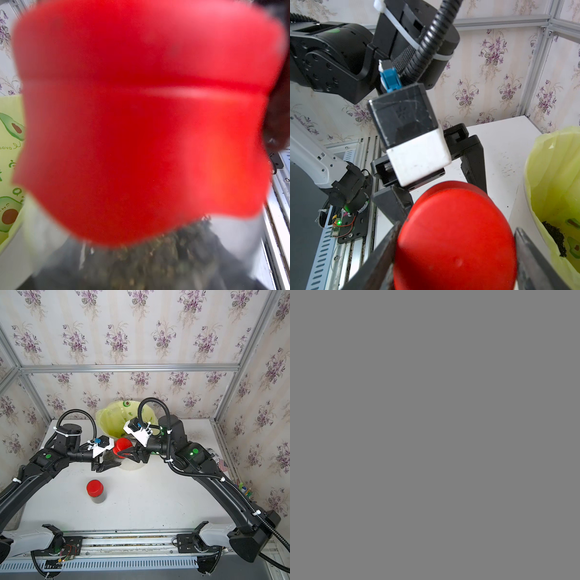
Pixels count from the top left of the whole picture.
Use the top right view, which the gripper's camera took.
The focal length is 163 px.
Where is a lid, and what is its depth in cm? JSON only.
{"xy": [455, 233], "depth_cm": 8.1}
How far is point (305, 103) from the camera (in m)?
0.577
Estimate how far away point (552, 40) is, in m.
0.647
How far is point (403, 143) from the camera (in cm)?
9.4
